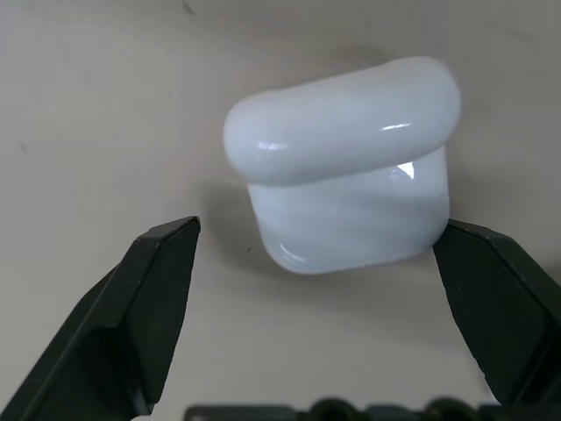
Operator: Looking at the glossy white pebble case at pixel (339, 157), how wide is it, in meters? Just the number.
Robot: 0.047
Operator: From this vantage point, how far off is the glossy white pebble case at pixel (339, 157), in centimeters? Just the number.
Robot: 7.6
